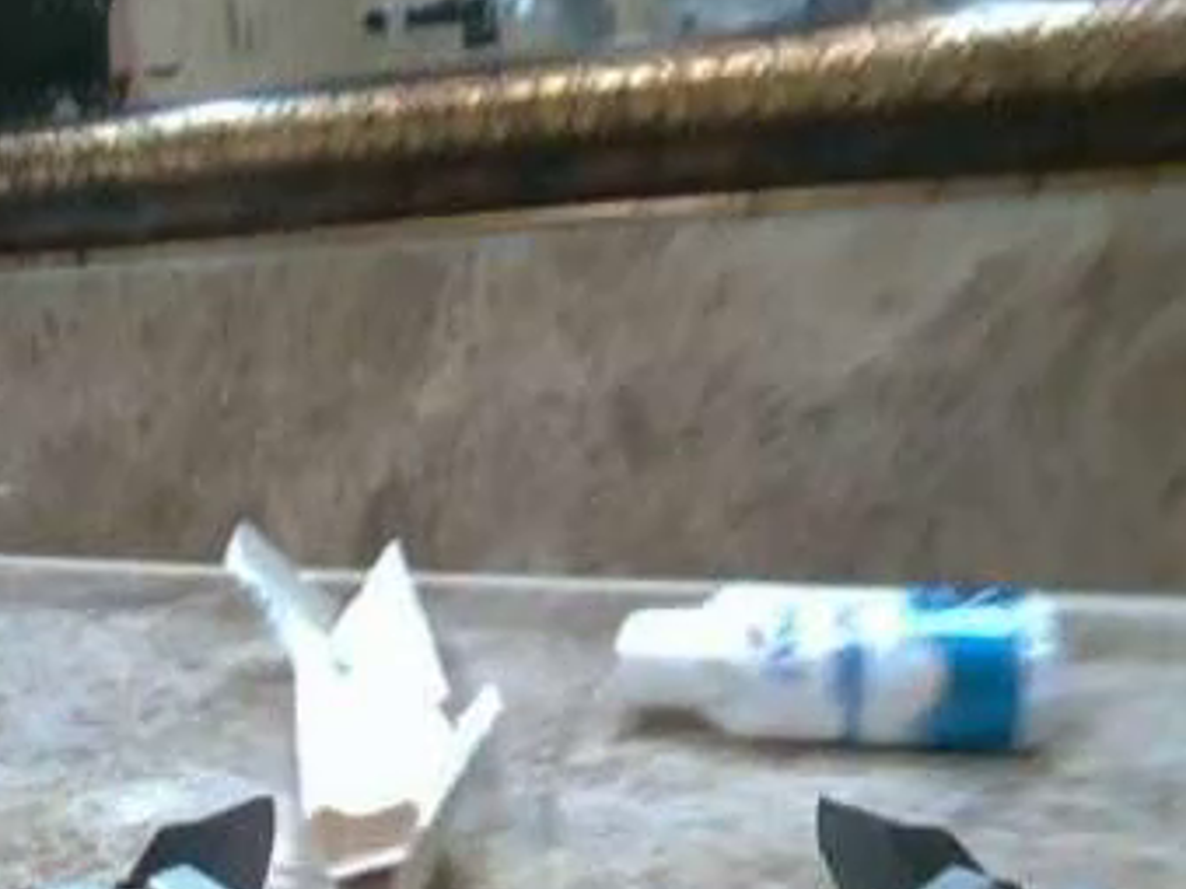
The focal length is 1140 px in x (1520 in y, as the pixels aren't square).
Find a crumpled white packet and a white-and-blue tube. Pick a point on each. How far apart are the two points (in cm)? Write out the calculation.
Crumpled white packet: pixel (369, 708), depth ≈ 36.8 cm
White-and-blue tube: pixel (848, 659), depth ≈ 37.1 cm
Gap in the image plane ≈ 15.6 cm
Depth gap = 37.1 − 36.8 = 0.3 cm
Total distance = √(gap in the image plane² + depth gap²) = √(15.6² + 0.3²) = 15.6 cm
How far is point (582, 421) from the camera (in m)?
0.517
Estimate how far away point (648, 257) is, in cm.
49.5
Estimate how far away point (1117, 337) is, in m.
0.439
